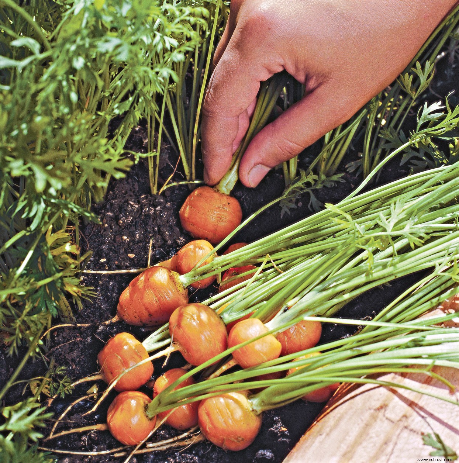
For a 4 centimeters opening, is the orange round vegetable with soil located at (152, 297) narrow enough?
Yes.
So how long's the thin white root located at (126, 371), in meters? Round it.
Around 0.05 meters.
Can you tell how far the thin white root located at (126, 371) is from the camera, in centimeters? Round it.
Around 25 centimeters.
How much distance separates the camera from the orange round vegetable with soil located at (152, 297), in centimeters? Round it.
Around 28 centimeters.
